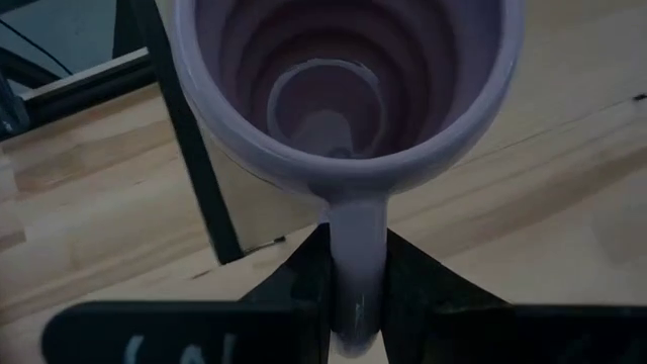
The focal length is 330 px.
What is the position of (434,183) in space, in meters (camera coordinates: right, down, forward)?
(0.106, -0.002, 0.321)

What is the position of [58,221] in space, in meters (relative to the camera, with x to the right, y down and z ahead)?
(-0.267, 0.036, 0.323)

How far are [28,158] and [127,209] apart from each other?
11.9 centimetres

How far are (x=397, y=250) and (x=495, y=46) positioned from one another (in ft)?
0.193

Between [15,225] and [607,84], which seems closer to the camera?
[607,84]

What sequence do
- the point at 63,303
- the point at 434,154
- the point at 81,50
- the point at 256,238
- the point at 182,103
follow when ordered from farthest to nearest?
the point at 81,50, the point at 63,303, the point at 256,238, the point at 182,103, the point at 434,154

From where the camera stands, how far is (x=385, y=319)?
0.085 m

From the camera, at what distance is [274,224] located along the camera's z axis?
0.567ft

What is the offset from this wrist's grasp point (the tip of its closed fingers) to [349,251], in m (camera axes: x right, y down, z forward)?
(-0.004, -0.003, -0.029)

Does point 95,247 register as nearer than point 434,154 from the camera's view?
No

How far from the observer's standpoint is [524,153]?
0.323 meters

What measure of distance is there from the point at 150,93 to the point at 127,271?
18.1 centimetres

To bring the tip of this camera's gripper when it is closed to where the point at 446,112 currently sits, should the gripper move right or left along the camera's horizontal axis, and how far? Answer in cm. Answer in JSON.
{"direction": "right", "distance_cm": 2.9}

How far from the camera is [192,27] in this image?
0.250 ft

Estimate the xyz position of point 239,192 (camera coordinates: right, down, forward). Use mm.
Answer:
(-46, 4, 174)

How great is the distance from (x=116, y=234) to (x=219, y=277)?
0.369 feet

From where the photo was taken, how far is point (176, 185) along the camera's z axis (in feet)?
1.068

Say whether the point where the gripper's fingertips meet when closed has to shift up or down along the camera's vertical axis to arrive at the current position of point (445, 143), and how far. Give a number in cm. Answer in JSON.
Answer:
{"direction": "up", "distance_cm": 2.9}

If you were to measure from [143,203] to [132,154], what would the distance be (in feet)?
0.171

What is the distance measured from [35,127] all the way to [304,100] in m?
0.343

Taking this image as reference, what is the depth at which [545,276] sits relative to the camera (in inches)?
12.18

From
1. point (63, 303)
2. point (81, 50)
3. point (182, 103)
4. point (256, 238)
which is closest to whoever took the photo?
point (182, 103)

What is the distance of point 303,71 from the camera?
0.145 meters

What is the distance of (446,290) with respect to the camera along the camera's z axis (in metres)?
0.064

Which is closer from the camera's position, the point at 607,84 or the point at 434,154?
the point at 434,154

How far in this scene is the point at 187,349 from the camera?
3.5 centimetres

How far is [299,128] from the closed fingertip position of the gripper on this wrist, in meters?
0.064
